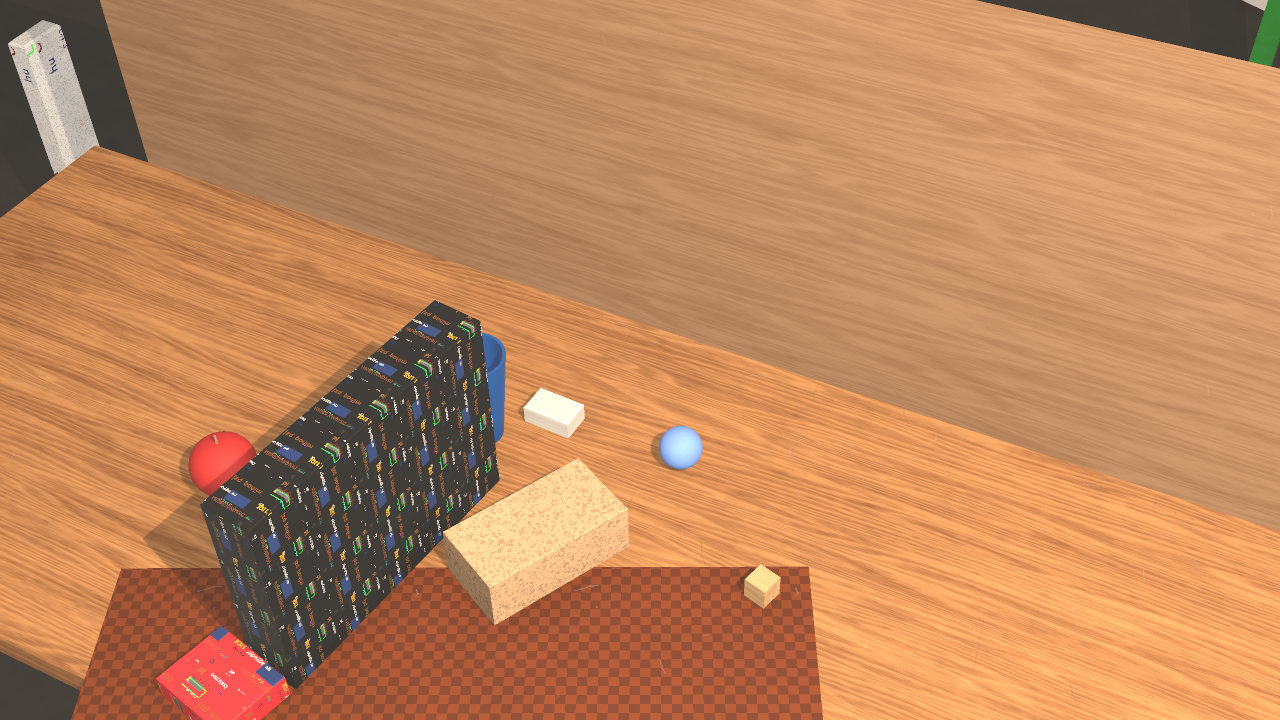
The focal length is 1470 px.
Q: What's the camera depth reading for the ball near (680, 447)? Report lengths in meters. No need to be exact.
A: 1.4
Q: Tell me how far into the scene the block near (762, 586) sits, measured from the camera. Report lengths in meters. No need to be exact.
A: 1.3
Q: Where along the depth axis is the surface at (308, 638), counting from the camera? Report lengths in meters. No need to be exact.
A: 1.3
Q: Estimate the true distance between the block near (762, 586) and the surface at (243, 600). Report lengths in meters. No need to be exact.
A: 0.4
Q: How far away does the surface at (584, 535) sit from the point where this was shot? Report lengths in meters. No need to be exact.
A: 1.3
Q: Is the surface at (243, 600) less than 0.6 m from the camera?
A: No
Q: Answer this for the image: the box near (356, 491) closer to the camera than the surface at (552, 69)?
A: Yes
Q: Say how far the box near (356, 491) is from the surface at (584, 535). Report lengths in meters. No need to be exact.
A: 0.2
